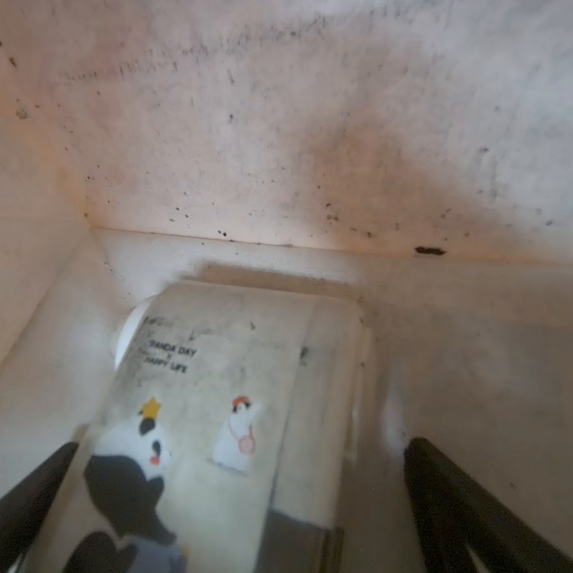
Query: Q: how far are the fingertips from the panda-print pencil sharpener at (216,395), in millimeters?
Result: 26 millimeters
